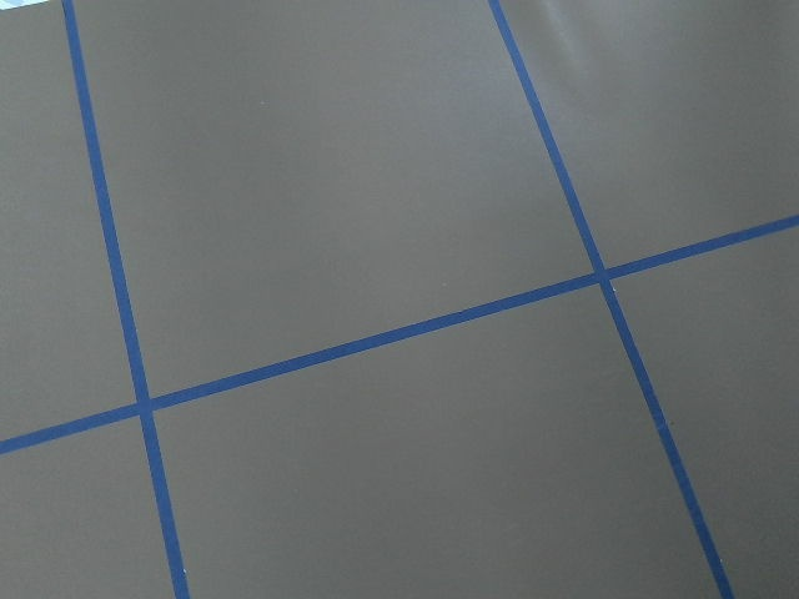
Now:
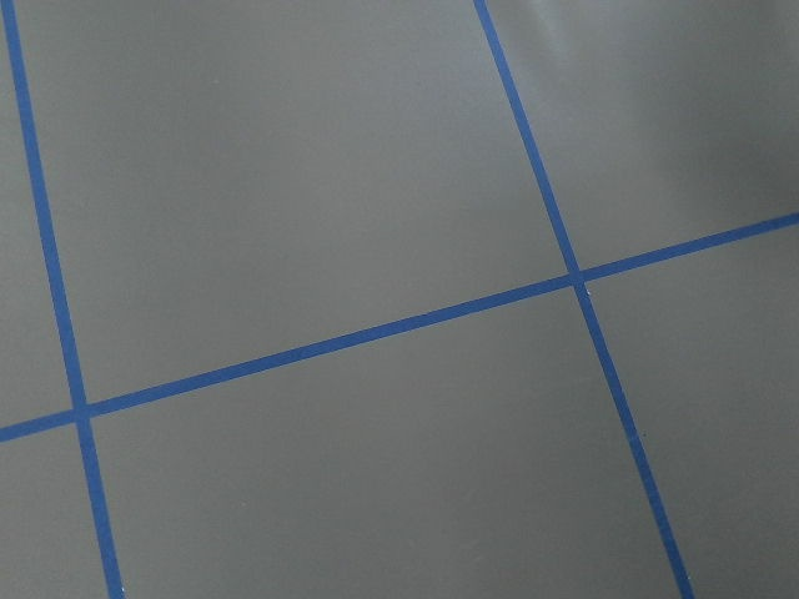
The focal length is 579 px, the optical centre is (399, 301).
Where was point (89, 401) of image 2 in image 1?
[151, 395]
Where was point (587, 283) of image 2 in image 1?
[612, 281]
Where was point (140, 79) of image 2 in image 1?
[194, 102]
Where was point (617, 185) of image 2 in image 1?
[638, 188]
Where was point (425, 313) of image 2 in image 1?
[460, 311]
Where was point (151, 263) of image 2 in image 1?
[206, 269]
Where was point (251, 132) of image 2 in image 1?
[295, 148]
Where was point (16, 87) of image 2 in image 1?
[83, 112]
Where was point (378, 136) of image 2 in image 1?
[412, 149]
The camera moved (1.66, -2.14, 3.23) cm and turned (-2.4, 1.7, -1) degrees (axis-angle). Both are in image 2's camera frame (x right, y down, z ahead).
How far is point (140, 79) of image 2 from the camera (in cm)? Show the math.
In image 1: (194, 102)
Lens distortion: small
Without the rotation = (194, 102) rotated by (2.4, -1.7, 1) degrees = (175, 68)
Disparity in x = 175 − 140 = 35 px
Pixels from centre = 175 − 399 = -224 px
Depth = (focal length × move right − pixels from centre × move ahead) ÷ disparity = (579 × 1.66 − (-224) × 3.23) ÷ 35 = (961.14 − (-723.52)) ÷ 35 = 1684.66 ÷ 35 = 48.1 cm
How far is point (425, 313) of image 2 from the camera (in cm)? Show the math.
In image 1: (460, 311)
Lens distortion: small
Without the rotation = (460, 311) rotated by (2.4, -1.7, 1) degrees = (443, 288)
Disparity in y = 288 − 313 = -25 px
Pixels from centre = 288 − 301 = -13 px
Depth = (focal length × move down − pixels from centre × move ahead) ÷ disparity = (579 × (-2.14) − (-13) × 3.23) ÷ (-25) = (-1239.06 − (-41.99)) ÷ (-25) = -1197.07 ÷ (-25) = 47.9 cm
